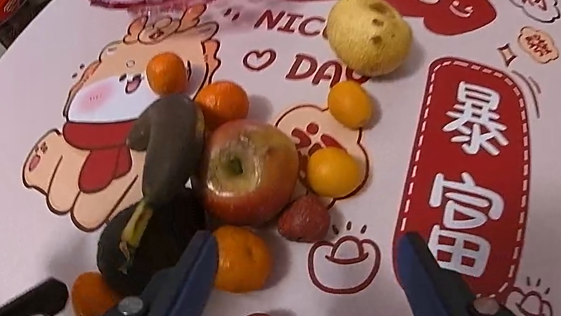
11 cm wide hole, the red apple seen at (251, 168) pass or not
yep

